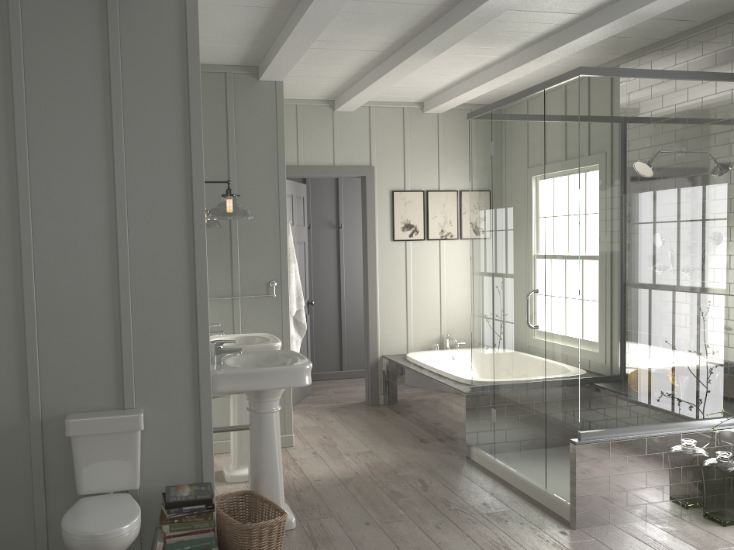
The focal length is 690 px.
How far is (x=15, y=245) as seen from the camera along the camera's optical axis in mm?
2835

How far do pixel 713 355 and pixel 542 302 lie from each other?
0.95 meters

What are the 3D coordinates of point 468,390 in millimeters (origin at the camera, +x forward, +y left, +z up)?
(4821, -701, -806)

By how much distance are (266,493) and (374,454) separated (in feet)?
4.72

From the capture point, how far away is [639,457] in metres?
3.71

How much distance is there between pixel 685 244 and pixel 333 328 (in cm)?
436

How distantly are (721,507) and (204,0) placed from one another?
3.74 metres

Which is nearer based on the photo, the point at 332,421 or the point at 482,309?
the point at 482,309

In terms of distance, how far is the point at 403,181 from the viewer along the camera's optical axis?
251 inches

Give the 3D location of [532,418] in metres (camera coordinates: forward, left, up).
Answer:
(4.07, -0.96, -0.84)

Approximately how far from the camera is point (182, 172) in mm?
3047

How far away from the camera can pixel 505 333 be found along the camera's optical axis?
4.33 meters

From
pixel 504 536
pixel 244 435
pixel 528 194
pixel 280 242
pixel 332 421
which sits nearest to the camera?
pixel 504 536

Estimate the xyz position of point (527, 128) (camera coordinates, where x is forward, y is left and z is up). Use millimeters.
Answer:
(4025, -913, 835)

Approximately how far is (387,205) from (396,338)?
1235 mm

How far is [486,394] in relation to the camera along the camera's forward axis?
4590 millimetres

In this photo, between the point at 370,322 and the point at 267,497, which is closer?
the point at 267,497

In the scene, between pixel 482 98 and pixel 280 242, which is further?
pixel 482 98

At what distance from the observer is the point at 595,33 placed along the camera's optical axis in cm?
413

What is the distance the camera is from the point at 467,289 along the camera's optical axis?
6607 millimetres

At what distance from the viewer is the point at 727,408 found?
12.9 feet

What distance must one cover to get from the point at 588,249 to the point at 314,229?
13.8 ft

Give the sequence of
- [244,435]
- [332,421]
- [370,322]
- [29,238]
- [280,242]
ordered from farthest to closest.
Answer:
[370,322] → [332,421] → [280,242] → [244,435] → [29,238]
